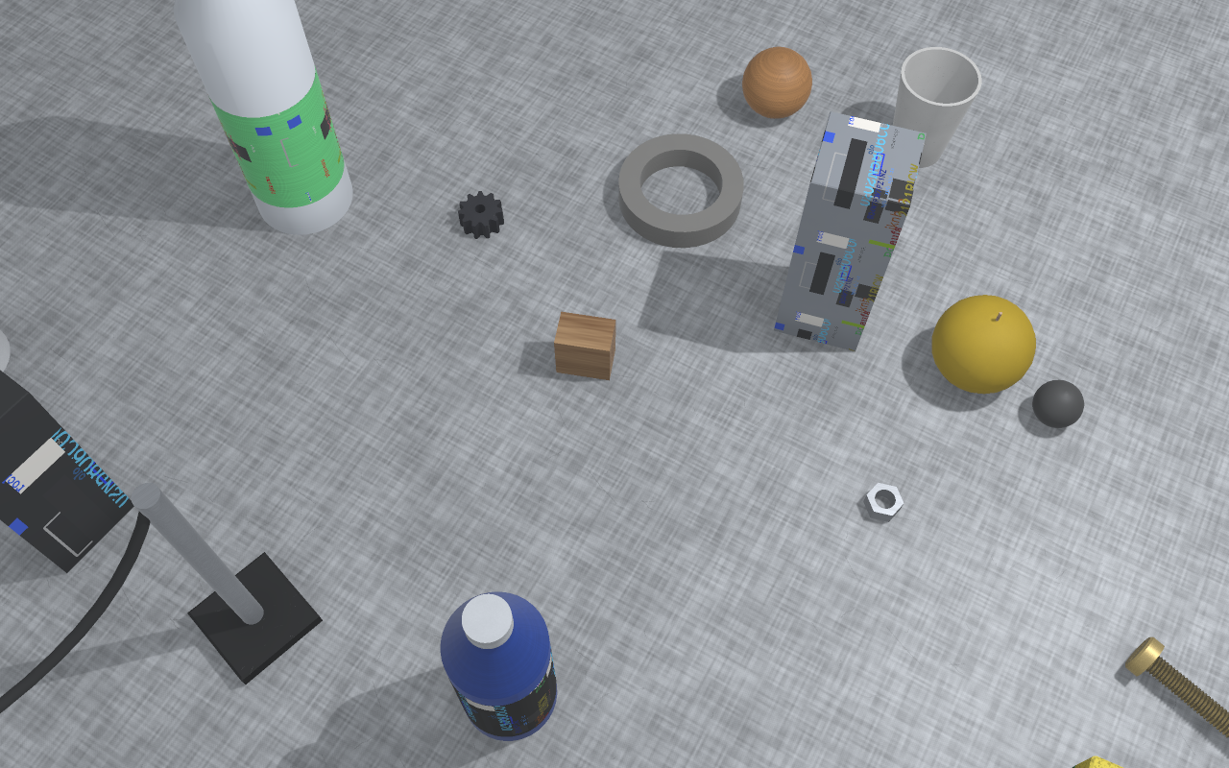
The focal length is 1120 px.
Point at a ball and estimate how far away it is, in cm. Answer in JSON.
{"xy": [777, 83], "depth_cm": 104.4}
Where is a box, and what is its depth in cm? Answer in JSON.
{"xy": [849, 228], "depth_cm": 83.3}
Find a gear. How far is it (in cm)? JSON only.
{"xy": [481, 215], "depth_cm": 101.5}
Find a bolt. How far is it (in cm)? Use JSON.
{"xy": [1176, 683], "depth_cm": 81.3}
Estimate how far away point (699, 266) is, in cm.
101.3
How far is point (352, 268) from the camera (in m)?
1.010
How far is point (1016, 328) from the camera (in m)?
0.895
